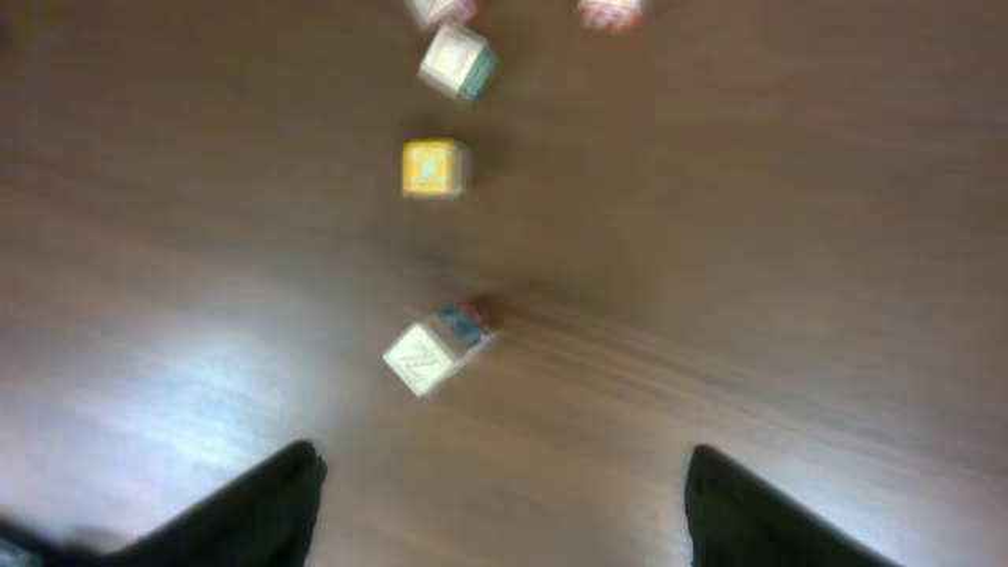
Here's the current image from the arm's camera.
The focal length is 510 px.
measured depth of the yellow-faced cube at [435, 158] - 32.5cm.
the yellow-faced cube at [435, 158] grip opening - 4.1cm.
